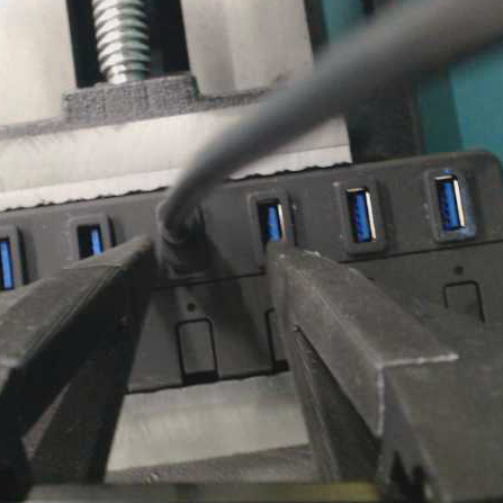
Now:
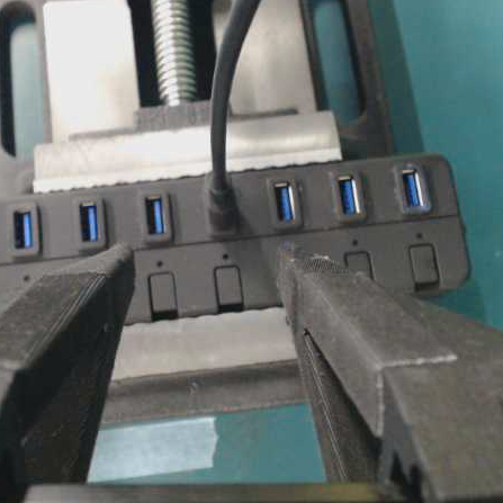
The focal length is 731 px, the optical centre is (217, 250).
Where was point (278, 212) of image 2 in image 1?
[263, 241]
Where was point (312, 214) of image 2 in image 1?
[310, 242]
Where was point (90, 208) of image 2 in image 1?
[2, 243]
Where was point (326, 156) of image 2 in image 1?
[330, 158]
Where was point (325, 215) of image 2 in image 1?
[329, 244]
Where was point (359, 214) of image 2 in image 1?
[376, 241]
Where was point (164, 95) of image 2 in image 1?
[106, 66]
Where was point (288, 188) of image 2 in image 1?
[277, 206]
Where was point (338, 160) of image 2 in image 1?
[346, 163]
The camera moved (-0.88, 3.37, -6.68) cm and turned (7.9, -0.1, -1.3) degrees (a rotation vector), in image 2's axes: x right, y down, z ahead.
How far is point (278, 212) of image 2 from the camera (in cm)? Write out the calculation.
Match in image 1: (263, 241)
Lens distortion: small
Without the rotation = (263, 241) rotated by (-7.9, 0.1, 1.3) degrees = (264, 343)
Shift in y = 343 - 212 = 131 px
Pixels from centre = 343 - 250 = 93 px
Depth = (focal length * move down - pixels from centre * move ahead) / shift = (731 * 3.37 - 93 * (-6.68)) / 131 = (2463.47 - (-621.24)) / 131 = 3084.71 / 131 = 23.5 cm
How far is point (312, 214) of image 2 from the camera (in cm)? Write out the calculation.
Match in image 1: (310, 242)
Lens distortion: small
Without the rotation = (310, 242) rotated by (-7.9, 0.1, 1.3) degrees = (311, 345)
Shift in y = 345 - 214 = 131 px
Pixels from centre = 345 - 250 = 95 px
Depth = (focal length * move down - pixels from centre * move ahead) / shift = (731 * 3.37 - 95 * (-6.68)) / 131 = (2463.47 - (-634.6)) / 131 = 3098.07 / 131 = 23.6 cm
